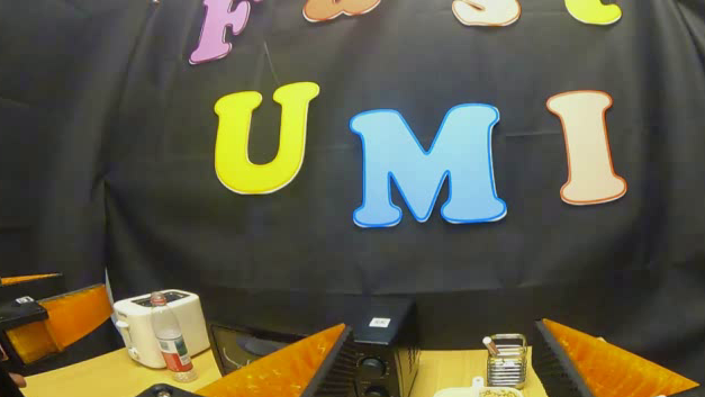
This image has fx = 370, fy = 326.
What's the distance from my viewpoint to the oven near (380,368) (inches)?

18.1

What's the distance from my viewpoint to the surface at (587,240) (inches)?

25.4

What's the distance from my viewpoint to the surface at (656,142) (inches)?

23.7

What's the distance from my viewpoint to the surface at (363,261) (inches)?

31.3

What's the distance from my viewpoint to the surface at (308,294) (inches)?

33.0

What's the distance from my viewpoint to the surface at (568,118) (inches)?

26.5

